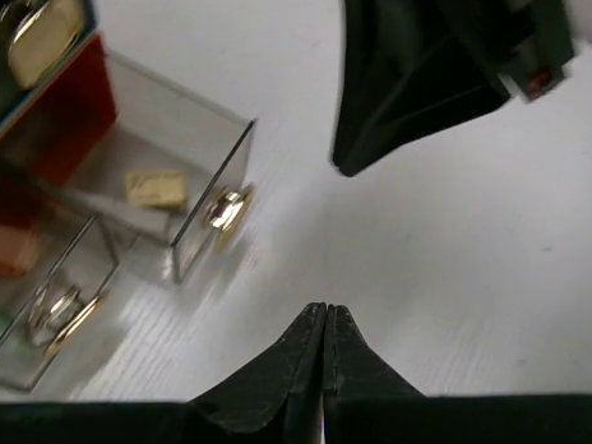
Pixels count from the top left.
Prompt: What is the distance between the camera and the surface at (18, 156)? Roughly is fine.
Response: It's roughly 0.29 metres from the lens.

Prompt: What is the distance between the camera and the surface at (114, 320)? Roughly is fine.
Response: It's roughly 0.28 metres from the lens.

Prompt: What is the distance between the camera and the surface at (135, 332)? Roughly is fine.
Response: It's roughly 0.28 metres from the lens.

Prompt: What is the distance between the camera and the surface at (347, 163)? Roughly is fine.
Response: It's roughly 0.22 metres from the lens.

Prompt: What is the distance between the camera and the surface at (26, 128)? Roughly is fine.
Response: It's roughly 0.30 metres from the lens.

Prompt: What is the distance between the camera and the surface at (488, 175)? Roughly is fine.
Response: It's roughly 0.36 metres from the lens.

